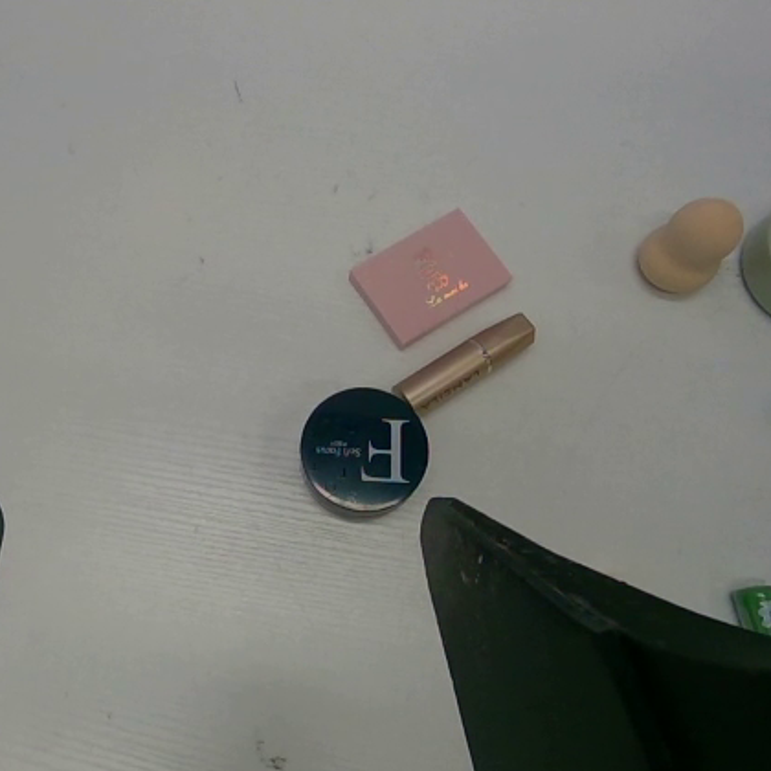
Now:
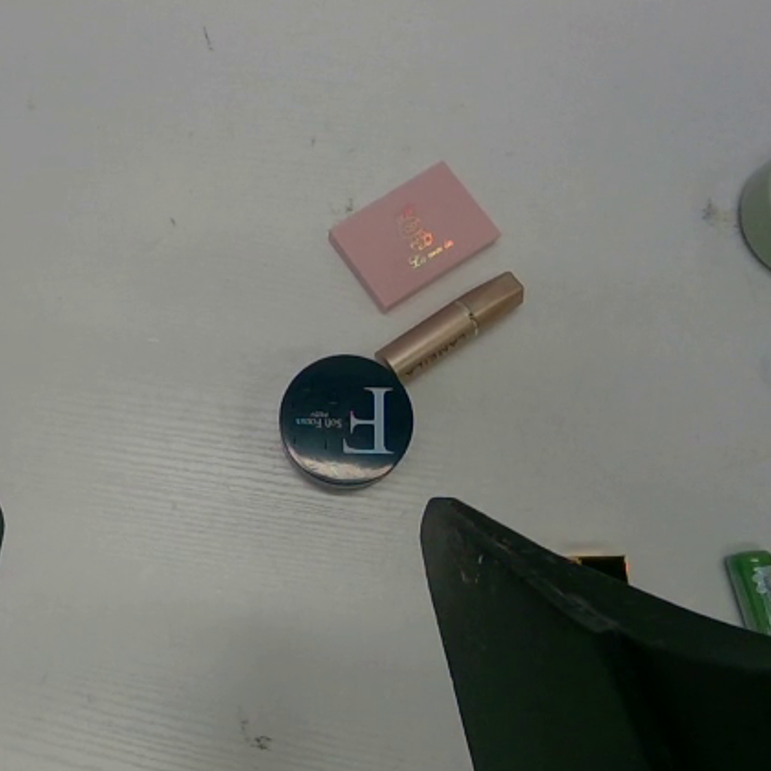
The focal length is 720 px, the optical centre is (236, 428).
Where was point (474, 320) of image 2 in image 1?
[488, 358]
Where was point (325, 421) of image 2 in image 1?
[344, 450]
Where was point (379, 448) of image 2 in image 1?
[395, 477]
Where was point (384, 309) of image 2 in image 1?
[401, 346]
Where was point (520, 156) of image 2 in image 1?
[532, 205]
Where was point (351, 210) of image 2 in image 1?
[371, 252]
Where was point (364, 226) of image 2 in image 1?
[383, 267]
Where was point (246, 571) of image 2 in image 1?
[265, 594]
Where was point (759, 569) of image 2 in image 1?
[765, 604]
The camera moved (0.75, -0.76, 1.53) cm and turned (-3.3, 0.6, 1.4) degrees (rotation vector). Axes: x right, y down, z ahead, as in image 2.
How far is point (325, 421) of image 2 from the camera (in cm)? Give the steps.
In image 1: (344, 450)
Lens distortion: small
With the camera's turn undone = (344, 450) rotated by (3.3, -0.6, -1.4) degrees = (336, 406)
Shift in y = 406 - 421 = -15 px
Pixels from centre = 406 - 428 = -22 px
Depth = (focal length * move down - pixels from centre * move ahead) / shift = (720 * (-0.76) - (-22) * 1.53) / (-15) = (-547.2 - (-33.66)) / (-15) = -513.54 / (-15) = 34.2 cm
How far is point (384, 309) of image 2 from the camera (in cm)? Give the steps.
In image 1: (401, 346)
Lens distortion: small
With the camera's turn undone = (401, 346) rotated by (3.3, -0.6, -1.4) degrees = (392, 300)
Shift in y = 300 - 309 = -9 px, too small to triangulate
Depth by eye: about 36.8 cm
